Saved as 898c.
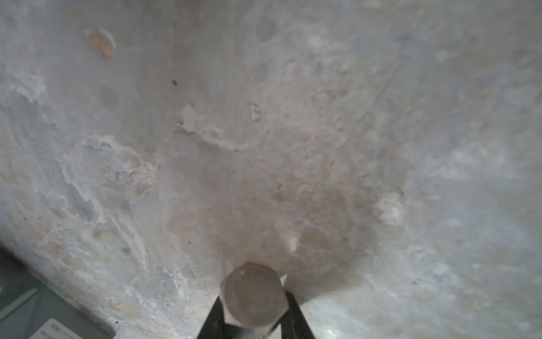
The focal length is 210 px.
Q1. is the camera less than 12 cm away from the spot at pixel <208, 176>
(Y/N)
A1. Y

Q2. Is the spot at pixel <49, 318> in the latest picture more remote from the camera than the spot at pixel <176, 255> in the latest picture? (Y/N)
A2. Y

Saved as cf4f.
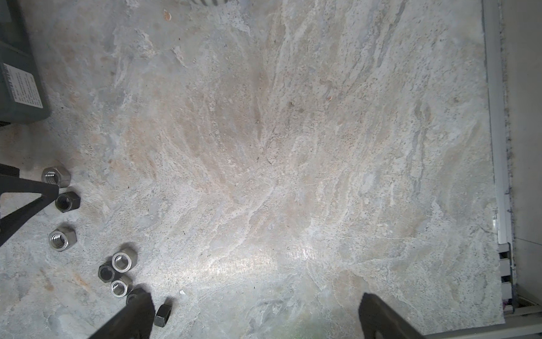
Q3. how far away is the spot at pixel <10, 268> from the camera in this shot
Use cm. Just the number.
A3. 23.4

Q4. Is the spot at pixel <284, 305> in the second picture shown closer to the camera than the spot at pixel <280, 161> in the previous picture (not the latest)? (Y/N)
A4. N

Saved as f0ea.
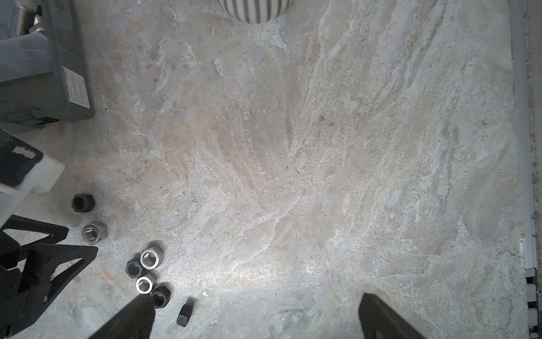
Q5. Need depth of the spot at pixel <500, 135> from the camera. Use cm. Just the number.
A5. 26.7

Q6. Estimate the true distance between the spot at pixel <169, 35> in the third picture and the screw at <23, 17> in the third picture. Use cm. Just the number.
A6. 15.0

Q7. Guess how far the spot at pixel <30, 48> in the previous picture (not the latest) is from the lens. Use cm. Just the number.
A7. 23.1

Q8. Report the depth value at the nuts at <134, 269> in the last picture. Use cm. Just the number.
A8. 24.4

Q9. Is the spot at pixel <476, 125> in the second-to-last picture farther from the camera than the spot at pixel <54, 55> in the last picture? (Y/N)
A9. Y

